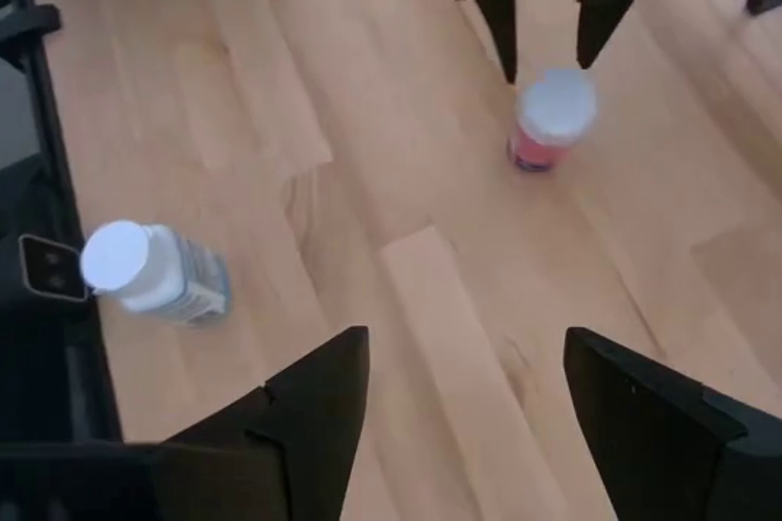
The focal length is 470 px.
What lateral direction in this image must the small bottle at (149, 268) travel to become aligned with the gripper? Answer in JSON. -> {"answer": "right"}
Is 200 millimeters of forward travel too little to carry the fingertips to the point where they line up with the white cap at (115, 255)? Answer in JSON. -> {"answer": false}
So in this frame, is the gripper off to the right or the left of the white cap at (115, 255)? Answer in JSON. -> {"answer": "right"}
